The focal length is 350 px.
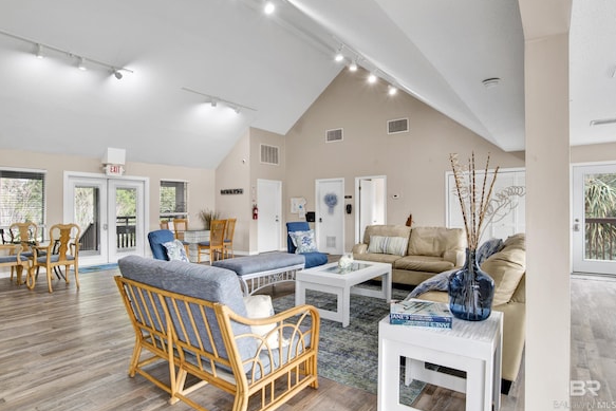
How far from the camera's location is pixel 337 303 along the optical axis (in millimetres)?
3887

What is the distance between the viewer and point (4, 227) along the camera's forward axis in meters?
5.94

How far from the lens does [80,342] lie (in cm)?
306

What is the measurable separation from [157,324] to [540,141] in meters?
2.27

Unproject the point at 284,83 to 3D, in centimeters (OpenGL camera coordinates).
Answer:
(-52, 273, -772)

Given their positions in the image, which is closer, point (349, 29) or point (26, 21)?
point (349, 29)

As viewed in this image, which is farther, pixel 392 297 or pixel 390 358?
pixel 392 297

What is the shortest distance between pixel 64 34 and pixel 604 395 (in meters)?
6.76

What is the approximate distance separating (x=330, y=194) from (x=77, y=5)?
5.93 metres

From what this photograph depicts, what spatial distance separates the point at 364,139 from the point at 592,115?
14.6 ft

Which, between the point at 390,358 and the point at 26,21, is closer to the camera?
the point at 390,358

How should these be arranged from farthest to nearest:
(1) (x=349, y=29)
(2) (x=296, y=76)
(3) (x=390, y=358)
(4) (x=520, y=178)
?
(2) (x=296, y=76)
(4) (x=520, y=178)
(1) (x=349, y=29)
(3) (x=390, y=358)

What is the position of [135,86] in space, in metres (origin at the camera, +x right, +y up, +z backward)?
(-3.01, 2.09, -5.97)

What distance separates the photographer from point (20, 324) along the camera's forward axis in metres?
3.51

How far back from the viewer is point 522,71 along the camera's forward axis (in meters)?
2.57

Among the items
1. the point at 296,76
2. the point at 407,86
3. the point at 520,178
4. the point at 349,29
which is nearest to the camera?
the point at 349,29

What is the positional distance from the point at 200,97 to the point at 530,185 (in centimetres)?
657

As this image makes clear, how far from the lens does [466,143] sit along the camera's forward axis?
681cm

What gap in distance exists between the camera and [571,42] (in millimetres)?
2275

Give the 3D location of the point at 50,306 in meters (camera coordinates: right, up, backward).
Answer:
(-3.14, -1.23, -4.17)

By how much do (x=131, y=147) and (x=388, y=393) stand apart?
23.3 ft

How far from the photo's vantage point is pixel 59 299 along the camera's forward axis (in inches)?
177

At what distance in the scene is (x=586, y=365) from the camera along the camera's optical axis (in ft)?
8.72
